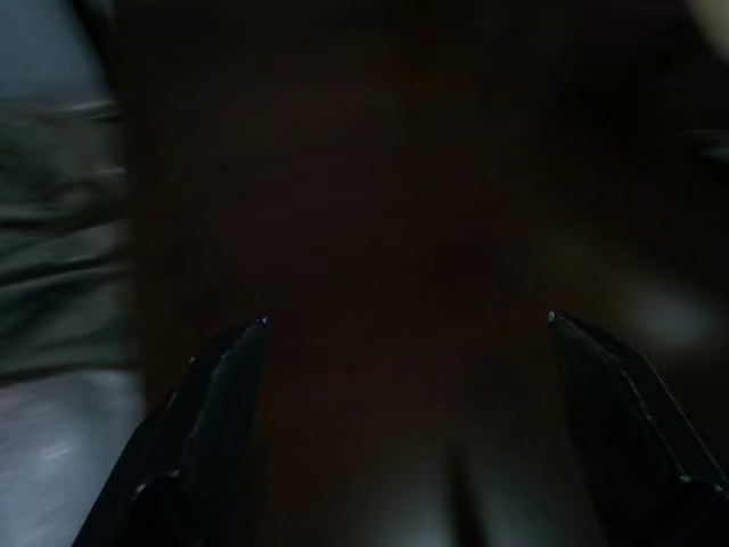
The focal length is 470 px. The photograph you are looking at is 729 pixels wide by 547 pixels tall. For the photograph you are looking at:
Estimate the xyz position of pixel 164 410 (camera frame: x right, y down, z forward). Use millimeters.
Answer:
(-33, 23, 75)

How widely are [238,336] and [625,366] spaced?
0.07 meters

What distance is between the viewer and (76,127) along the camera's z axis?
2.895ft

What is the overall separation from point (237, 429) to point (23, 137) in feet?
3.38

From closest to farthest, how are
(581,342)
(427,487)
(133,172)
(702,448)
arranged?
(702,448)
(581,342)
(427,487)
(133,172)

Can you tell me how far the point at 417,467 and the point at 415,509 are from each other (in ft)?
0.04

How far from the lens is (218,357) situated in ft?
0.28

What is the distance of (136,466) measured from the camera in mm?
66

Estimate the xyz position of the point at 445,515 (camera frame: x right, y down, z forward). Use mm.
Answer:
(26, 82, 157)

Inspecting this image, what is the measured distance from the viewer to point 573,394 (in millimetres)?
99

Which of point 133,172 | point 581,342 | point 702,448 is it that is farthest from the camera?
point 133,172

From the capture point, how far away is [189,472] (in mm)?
67

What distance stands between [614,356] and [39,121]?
108.4 centimetres

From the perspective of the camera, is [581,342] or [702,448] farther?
[581,342]

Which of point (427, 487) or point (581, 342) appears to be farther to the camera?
point (427, 487)

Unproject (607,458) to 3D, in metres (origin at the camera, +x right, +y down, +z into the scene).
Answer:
(0.042, 0.033, 0.082)

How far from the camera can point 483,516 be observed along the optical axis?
0.15 m

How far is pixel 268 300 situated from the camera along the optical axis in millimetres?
216

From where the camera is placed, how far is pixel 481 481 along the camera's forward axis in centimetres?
16.1

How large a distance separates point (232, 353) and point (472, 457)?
11.1 cm

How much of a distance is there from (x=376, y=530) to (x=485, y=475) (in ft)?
0.14

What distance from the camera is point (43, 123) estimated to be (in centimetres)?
88.1
